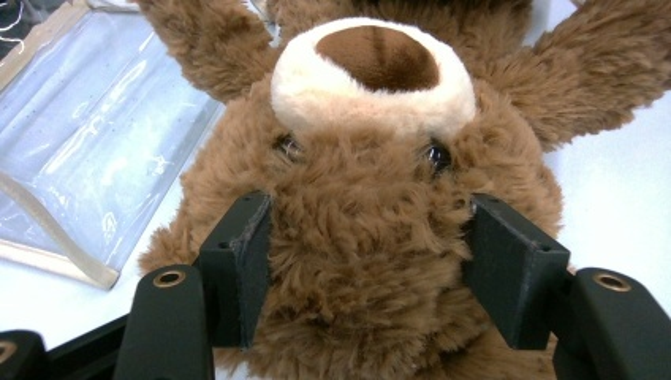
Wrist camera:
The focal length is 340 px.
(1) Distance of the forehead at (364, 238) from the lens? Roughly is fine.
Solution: 9 cm
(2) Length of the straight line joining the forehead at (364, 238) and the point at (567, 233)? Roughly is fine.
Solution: 15 cm
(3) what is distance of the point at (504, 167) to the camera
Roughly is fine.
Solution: 10 cm
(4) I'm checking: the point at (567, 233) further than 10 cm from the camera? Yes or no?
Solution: Yes
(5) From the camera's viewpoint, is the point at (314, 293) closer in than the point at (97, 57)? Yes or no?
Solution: Yes
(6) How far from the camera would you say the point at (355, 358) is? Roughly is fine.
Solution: 9 cm
